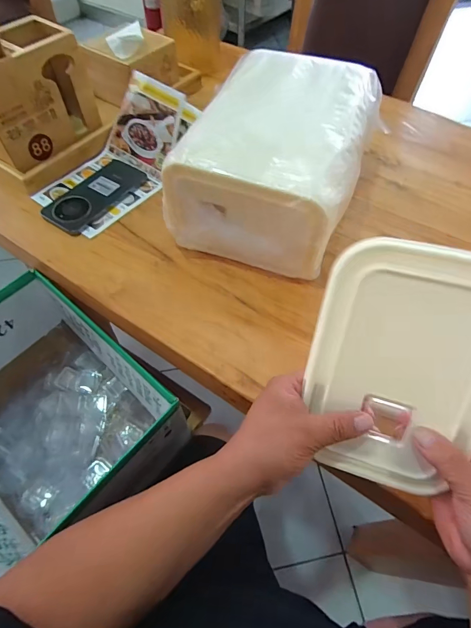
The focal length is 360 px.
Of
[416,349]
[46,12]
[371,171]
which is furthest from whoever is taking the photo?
[46,12]

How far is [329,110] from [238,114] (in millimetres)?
114

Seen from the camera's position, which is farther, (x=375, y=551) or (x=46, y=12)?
(x=46, y=12)

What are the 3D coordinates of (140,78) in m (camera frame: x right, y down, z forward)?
(-0.146, -0.361, 0.553)

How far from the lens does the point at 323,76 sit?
498mm

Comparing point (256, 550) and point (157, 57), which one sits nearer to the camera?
point (256, 550)

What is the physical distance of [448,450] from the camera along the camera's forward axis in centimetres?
26.2

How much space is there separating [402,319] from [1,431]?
0.612 metres

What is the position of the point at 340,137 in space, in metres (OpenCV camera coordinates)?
(0.121, -0.204, 0.417)

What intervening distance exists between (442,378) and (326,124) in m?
0.322

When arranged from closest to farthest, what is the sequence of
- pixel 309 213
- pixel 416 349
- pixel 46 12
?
1. pixel 416 349
2. pixel 309 213
3. pixel 46 12

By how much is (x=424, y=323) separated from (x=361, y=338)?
44mm

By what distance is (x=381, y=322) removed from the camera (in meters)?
0.267

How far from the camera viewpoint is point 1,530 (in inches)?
16.48

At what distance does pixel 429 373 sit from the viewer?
26.8 cm

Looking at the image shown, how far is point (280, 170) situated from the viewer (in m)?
0.381

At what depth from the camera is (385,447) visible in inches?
11.95

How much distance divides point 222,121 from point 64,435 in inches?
20.74

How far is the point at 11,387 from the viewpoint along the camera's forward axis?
61.7cm

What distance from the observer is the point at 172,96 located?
1.718 feet

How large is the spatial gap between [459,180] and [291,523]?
915 mm

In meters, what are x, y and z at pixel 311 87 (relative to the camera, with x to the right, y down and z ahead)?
(0.101, -0.302, 0.480)
